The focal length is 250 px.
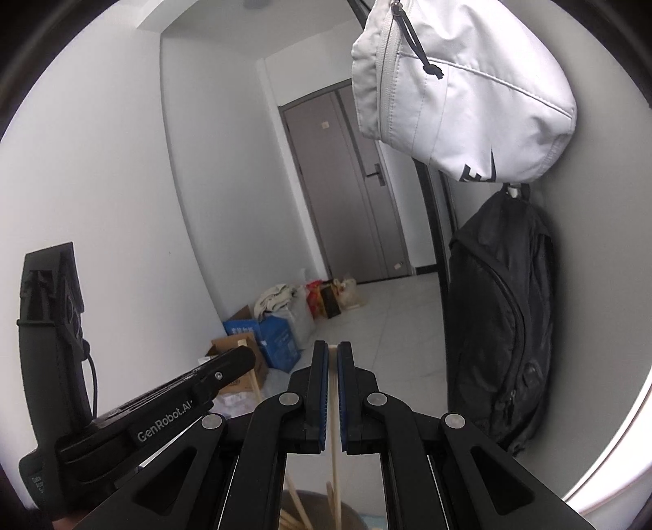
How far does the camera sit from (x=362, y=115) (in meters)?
0.21

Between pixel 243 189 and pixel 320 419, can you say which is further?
pixel 243 189

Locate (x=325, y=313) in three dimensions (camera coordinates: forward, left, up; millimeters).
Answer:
(1907, 70, -233)

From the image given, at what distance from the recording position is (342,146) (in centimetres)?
207.3

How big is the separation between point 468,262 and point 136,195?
49.85 inches

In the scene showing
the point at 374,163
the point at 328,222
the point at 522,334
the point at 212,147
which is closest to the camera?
the point at 522,334

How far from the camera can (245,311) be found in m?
1.46

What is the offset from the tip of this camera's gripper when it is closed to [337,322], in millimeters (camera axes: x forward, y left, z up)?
(1671, -17, -252)

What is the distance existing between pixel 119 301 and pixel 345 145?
2115 mm

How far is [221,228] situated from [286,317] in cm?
66.9

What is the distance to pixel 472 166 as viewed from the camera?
0.20m

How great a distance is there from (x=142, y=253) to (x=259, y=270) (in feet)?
2.95

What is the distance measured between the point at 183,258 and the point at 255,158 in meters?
1.14

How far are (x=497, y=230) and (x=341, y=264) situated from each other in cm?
229.0

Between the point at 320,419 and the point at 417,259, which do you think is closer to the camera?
the point at 320,419

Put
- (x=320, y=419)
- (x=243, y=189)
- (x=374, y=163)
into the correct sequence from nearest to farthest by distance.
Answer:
(x=320, y=419) < (x=243, y=189) < (x=374, y=163)

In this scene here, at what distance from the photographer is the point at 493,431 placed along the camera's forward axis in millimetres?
270

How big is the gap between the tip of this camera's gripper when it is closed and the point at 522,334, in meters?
0.21

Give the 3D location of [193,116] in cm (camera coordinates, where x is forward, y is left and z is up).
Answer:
(116.9, 91.0, 107.2)

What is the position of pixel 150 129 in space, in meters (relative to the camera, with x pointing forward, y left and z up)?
(0.863, 0.965, 0.801)

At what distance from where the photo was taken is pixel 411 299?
71.51 inches

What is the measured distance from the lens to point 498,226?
26.1 cm

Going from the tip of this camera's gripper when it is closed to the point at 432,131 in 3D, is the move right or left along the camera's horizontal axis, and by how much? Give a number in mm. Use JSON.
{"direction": "right", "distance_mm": 86}

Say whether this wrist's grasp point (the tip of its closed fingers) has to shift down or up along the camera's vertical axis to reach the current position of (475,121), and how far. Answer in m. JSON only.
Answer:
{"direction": "up", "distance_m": 0.177}

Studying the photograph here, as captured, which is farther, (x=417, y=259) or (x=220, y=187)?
(x=417, y=259)

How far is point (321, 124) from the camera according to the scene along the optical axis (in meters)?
2.04

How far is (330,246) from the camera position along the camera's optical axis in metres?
2.50
